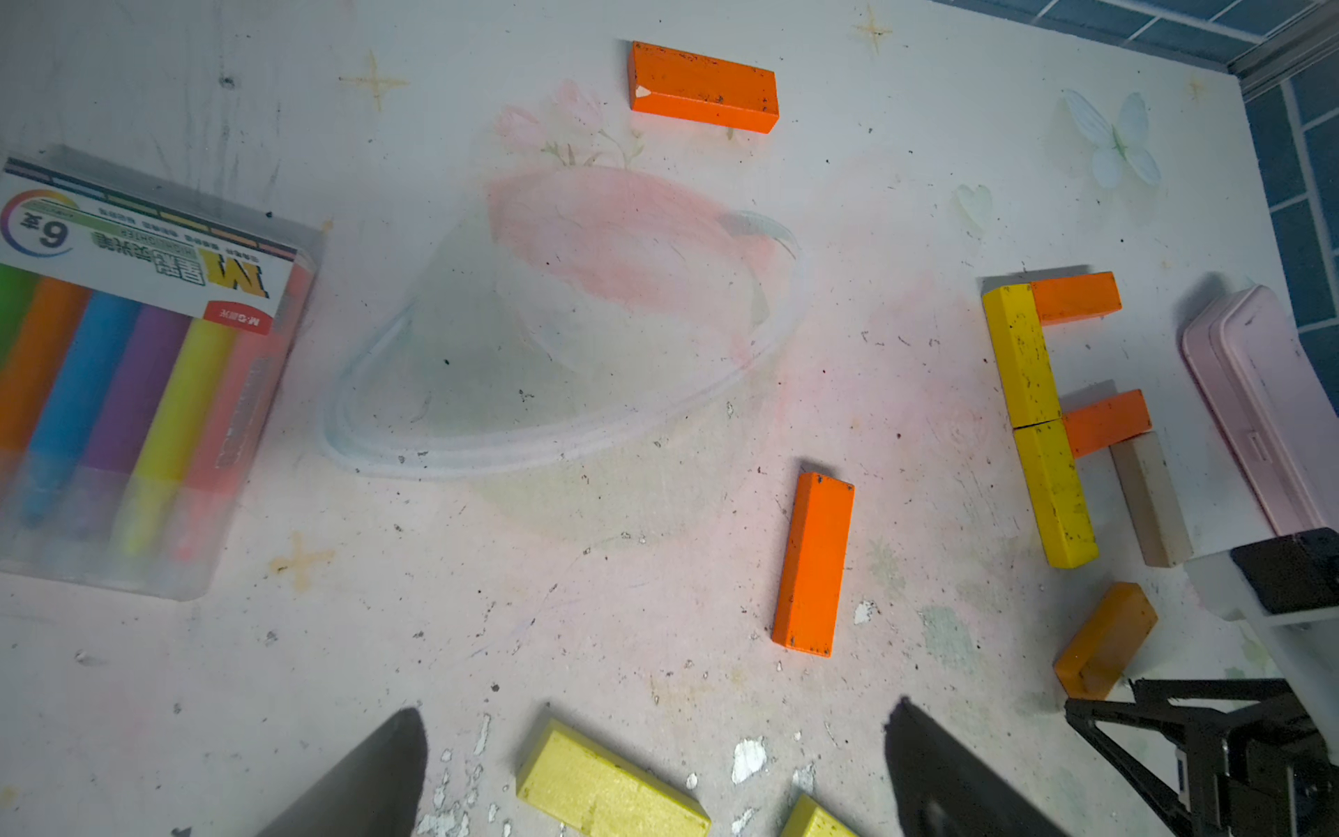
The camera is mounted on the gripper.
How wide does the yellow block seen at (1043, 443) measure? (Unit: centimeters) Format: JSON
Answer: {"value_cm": 3.3}
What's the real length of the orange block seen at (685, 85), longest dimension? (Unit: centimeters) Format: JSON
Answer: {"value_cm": 8.9}
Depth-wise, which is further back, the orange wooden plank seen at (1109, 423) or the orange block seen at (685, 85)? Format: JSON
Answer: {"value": "orange wooden plank"}
